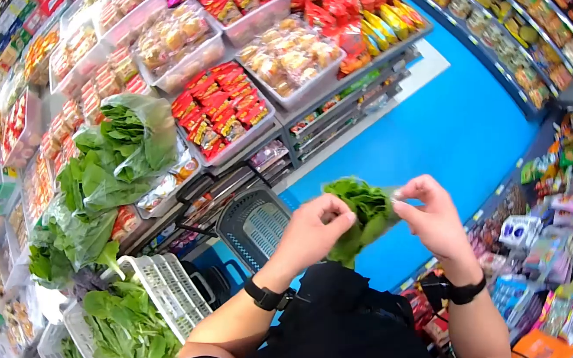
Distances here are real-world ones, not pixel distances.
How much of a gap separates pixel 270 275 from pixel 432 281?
254 mm

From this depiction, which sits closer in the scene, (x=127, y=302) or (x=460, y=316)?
(x=460, y=316)

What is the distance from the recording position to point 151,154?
2.297 feet

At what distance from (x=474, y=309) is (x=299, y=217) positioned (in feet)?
1.050

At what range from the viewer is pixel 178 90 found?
86.9 centimetres

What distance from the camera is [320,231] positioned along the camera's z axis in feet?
1.257

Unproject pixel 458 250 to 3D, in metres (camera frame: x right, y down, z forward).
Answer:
(0.241, 0.103, 0.309)

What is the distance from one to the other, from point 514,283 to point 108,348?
170.9cm

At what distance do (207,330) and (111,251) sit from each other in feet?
2.045

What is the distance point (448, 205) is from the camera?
33.3 centimetres

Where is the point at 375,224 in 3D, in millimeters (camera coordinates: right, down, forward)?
(156, 81, 448)

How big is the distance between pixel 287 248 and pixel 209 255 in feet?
4.932

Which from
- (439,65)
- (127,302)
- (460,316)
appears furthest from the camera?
(439,65)

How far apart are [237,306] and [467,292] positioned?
1.190 ft

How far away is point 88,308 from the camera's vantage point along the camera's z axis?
0.696 metres

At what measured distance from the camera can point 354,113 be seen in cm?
145.4

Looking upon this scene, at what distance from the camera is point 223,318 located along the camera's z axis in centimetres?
39.1

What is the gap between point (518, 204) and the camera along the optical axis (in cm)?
124.6

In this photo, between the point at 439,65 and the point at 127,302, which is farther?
the point at 439,65

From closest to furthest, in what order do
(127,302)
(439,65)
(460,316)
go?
(460,316), (127,302), (439,65)

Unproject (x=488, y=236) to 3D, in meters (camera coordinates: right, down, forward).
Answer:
(1.171, 0.340, 1.201)

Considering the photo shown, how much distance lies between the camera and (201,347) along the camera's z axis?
0.340 metres
